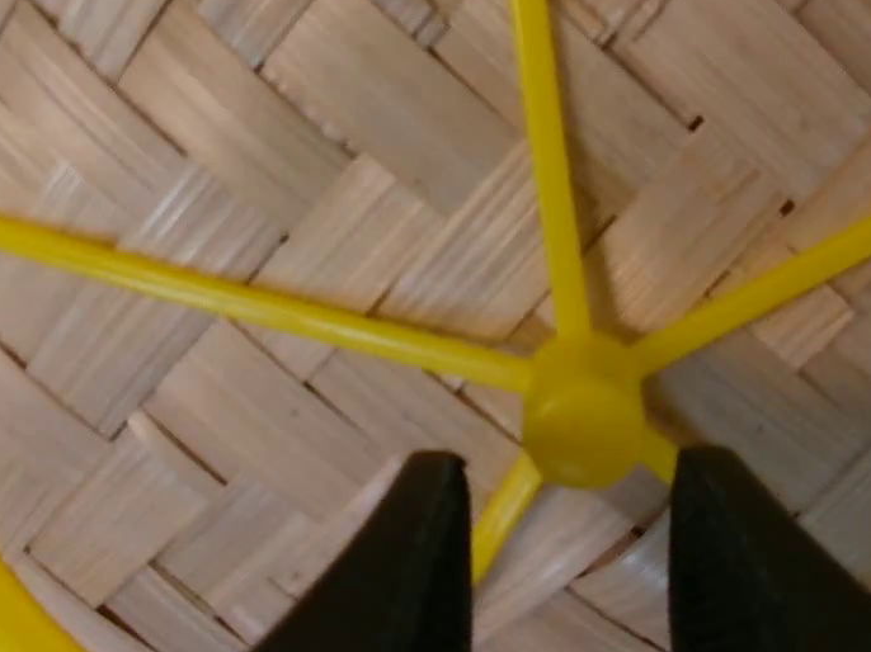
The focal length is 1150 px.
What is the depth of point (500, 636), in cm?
15.4
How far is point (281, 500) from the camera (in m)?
0.148
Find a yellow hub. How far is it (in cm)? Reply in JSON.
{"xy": [584, 402], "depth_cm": 12.5}
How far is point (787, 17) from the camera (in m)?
0.121
